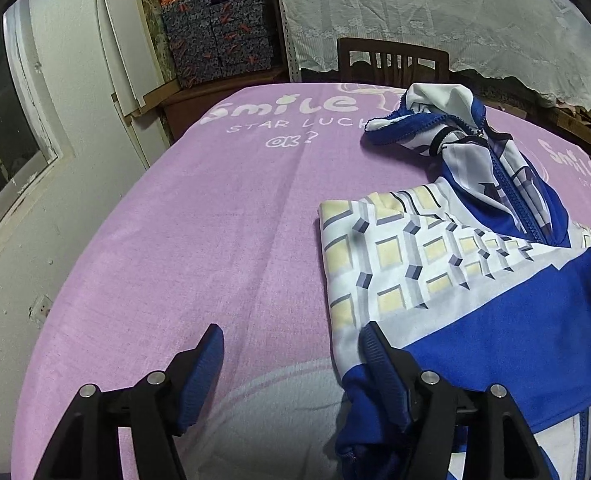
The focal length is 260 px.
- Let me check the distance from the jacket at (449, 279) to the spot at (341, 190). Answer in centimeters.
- roughly 11.2 cm
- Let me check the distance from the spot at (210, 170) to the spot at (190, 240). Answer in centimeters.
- roughly 10.5 cm
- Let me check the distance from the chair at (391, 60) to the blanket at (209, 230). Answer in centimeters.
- roughly 76.6 cm
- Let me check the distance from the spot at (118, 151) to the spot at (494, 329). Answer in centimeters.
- roughly 125.0 cm
